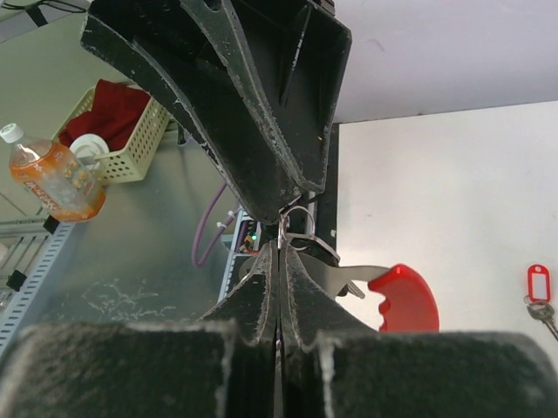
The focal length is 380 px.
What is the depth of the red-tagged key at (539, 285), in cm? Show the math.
True size ≈ 4.2 cm
Endpoints: (539, 265), (539, 300)
Size in pixels = 300 − 265 = 35 px
Depth = focal length × true size / size in pixels = 380 × 4.2 / 35 = 45.6 cm
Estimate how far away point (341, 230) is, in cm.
57.5
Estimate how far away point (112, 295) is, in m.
0.583
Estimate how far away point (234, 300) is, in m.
0.090
